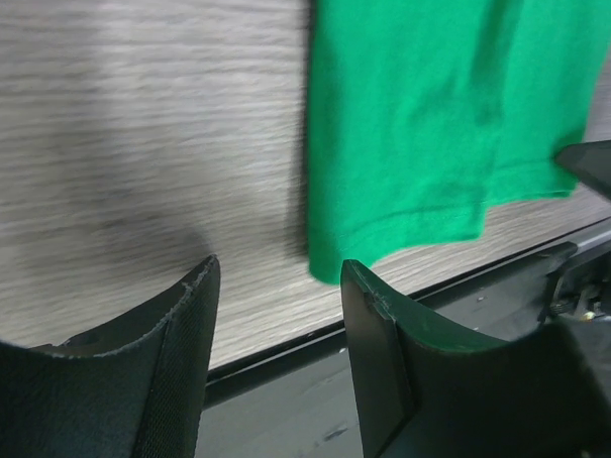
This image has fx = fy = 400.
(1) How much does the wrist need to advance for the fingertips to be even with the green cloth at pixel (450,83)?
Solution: 78 millimeters
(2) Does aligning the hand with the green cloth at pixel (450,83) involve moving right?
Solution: yes
